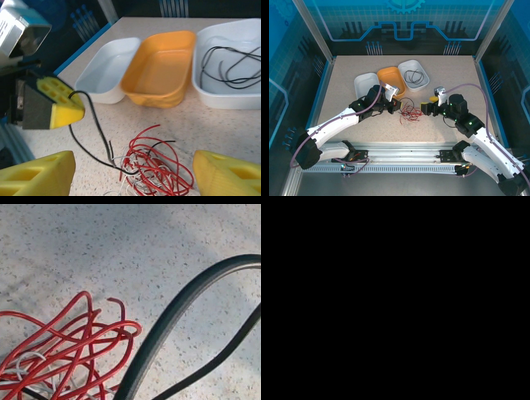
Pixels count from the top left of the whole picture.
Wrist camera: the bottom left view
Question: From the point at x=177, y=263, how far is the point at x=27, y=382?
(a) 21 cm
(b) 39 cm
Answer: (a) 21 cm

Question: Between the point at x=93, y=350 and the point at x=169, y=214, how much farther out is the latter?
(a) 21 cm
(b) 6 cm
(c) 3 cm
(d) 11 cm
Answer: (d) 11 cm

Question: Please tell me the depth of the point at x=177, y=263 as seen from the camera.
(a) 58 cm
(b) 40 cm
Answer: (b) 40 cm

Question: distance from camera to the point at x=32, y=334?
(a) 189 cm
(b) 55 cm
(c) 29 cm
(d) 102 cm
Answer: (c) 29 cm

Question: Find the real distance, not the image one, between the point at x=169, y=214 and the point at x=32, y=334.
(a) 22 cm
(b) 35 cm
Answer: (a) 22 cm

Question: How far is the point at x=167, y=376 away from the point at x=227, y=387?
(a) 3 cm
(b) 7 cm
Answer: (b) 7 cm

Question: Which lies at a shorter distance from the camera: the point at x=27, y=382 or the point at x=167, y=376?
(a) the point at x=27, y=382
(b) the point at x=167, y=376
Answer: (a) the point at x=27, y=382

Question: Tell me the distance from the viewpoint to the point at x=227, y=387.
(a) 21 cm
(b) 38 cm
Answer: (b) 38 cm

